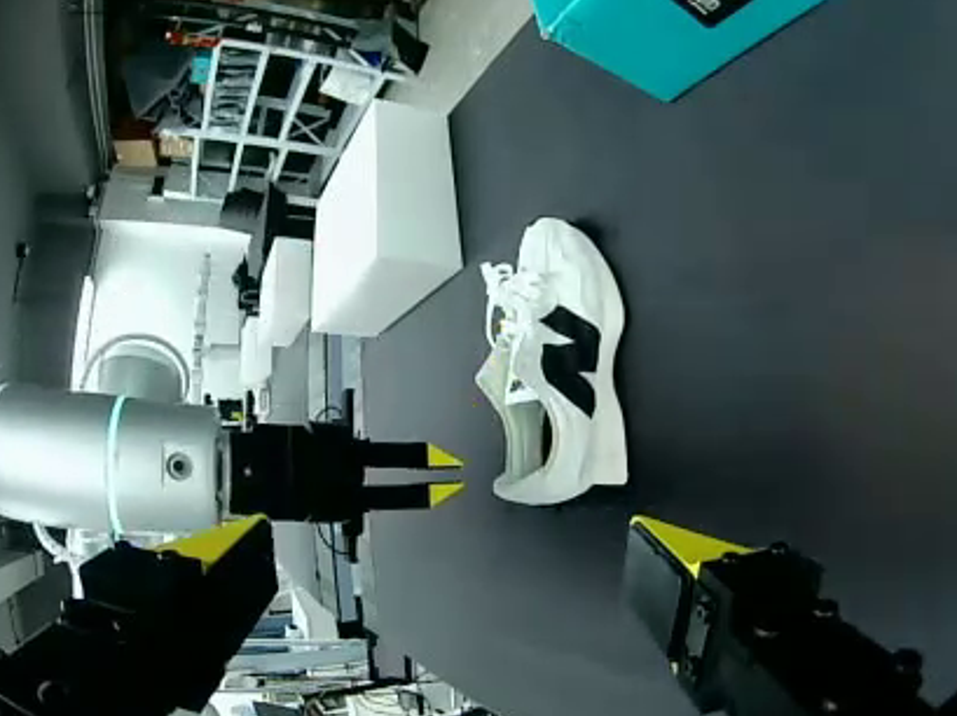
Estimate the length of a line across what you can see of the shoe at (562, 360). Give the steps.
Physical span ≈ 12.2 cm
Edge pixels: (485, 362), (613, 360)
Apparent span = √((613 − 485)² + (362 − 360)²) = 128 px
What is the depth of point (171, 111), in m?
3.176
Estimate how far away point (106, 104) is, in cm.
344.4
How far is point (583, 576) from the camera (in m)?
0.466
